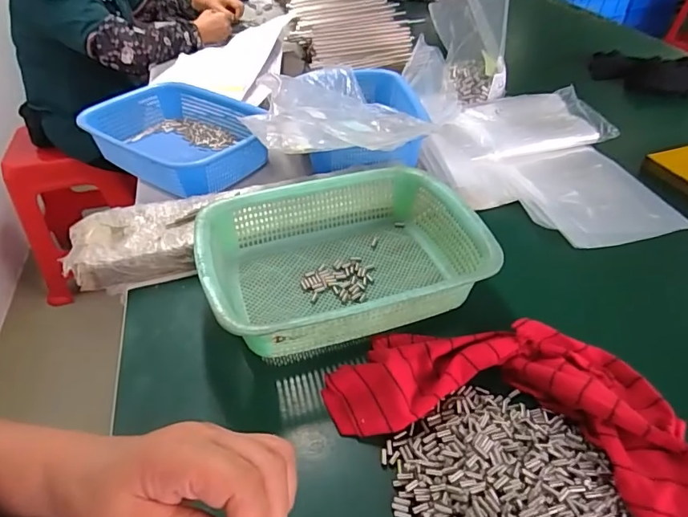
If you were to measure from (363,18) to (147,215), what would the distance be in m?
0.78

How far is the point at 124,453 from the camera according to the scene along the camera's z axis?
24.8 centimetres

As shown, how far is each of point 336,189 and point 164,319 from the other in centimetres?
25.1

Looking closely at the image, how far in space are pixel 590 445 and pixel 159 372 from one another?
0.40m

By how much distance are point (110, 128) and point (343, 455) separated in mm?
659

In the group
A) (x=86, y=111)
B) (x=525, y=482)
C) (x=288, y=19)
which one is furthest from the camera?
(x=288, y=19)

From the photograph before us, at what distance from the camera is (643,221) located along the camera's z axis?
0.64 meters

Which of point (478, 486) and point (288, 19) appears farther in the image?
point (288, 19)

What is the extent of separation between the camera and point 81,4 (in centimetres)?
99.8

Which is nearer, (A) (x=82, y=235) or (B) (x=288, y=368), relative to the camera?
(B) (x=288, y=368)

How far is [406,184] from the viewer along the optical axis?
59.6 cm

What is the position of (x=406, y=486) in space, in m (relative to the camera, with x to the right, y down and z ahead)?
(0.050, 0.181, 0.376)

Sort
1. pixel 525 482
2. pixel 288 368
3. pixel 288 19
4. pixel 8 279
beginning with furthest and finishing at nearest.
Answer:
pixel 8 279 → pixel 288 19 → pixel 288 368 → pixel 525 482

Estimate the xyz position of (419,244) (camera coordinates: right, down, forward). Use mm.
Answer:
(96, -18, 596)

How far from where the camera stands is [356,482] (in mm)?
386

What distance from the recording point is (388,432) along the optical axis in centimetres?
40.6

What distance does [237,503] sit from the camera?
22.2cm

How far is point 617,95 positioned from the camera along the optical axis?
96.2cm

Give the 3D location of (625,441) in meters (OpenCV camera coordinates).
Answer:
(0.223, 0.146, 0.374)

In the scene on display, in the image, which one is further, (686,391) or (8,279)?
(8,279)

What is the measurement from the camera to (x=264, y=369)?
486mm

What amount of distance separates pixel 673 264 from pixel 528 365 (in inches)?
12.44

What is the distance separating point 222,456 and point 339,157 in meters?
0.53
